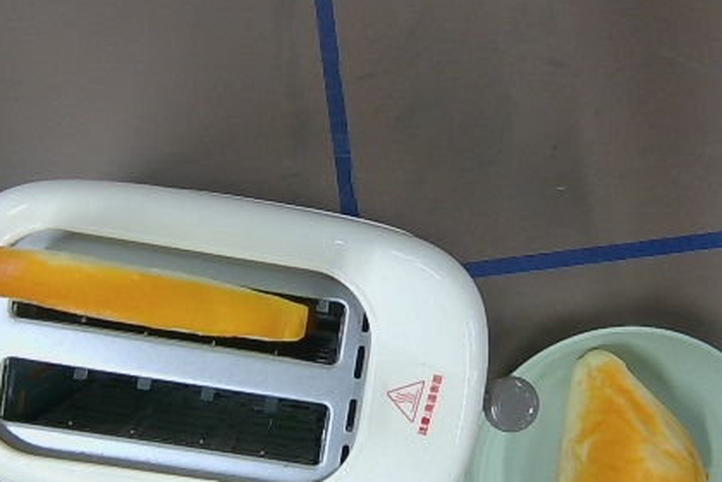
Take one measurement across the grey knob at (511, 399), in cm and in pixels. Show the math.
True size ≈ 2.4 cm
Edges: (511, 376), (511, 432)
Size in the image = 432 − 376 = 56 px
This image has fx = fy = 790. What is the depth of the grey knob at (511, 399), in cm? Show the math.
Depth = focal length × true size / size in the image = 790 × 2.4 / 56 = 33.9 cm
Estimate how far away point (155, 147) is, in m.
0.464
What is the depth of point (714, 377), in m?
0.478
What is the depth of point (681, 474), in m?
0.450
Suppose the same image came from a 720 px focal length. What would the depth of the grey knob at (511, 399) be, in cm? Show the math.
Depth = focal length × true size / size in the image = 720 × 2.4 / 56 = 30.9 cm
